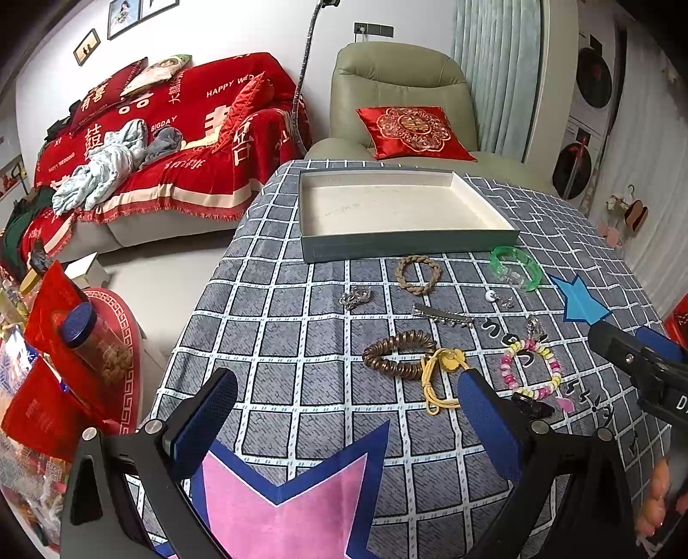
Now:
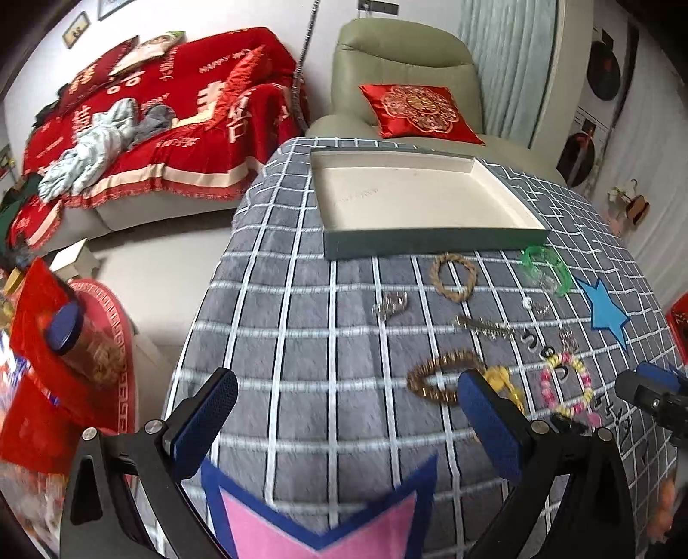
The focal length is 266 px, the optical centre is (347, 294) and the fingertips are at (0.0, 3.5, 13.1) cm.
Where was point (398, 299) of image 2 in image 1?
[363, 292]
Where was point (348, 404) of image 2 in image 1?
[312, 375]
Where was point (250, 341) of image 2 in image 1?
[238, 324]
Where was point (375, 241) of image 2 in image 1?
[347, 245]
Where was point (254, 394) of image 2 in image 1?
[236, 367]
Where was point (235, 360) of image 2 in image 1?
[224, 340]
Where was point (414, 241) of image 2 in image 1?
[382, 243]
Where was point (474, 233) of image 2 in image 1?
[441, 235]
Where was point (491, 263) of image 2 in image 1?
[458, 263]
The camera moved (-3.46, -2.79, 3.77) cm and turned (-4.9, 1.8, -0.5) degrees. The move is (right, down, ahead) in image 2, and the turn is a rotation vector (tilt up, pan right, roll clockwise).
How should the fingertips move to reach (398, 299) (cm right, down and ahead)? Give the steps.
Same point in image 1: (363, 292)
Lens distortion: small
With the camera's turn undone = (363, 292) rotated by (4.9, -1.8, 0.5) degrees = (355, 269)
Shift in x = 355 - 398 = -43 px
Pixels from centre = 355 - 347 = 8 px
Depth = (focal length * move right - pixels from centre * move ahead) / shift = (266 * (-3.46) - 8 * 3.77) / (-43) = (-920.36 - 30.16) / (-43) = -950.52 / (-43) = 22.1 cm
Right of the camera = (x - centre x) * depth / focal length = (398 - 347) * 22.1 / 266 = 4.2 cm
Down from the camera = (y - centre y) * depth / focal length = (299 - 294) * 22.1 / 266 = 0.4 cm
Offset = (right, down, depth) - fingertips = (4.2, 0.4, 22.1) - (0.0, 3.5, 13.1) = (4.2, -3.1, 9.0) cm
Between the fingers? no
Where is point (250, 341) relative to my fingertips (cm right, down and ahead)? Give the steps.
Same point in image 1: (238, 324)
Lens distortion: small
With the camera's turn undone = (238, 324) rotated by (4.9, -1.8, 0.5) degrees = (229, 300)
Shift in y = 300 - 341 = -41 px
Pixels from centre = 300 - 294 = 6 px
Depth = (focal length * move down - pixels from centre * move ahead) / shift = (266 * (-2.79) - 6 * 3.77) / (-41) = (-742.14 - 22.62) / (-41) = -764.76 / (-41) = 18.7 cm
Right of the camera ≈ -7.2 cm
Down from the camera ≈ 3.5 cm
Offset = (right, down, depth) - fingertips = (-7.2, 3.5, 18.7) - (0.0, 3.5, 13.1) = (-7.2, 0.0, 5.6) cm
Between the fingers? no
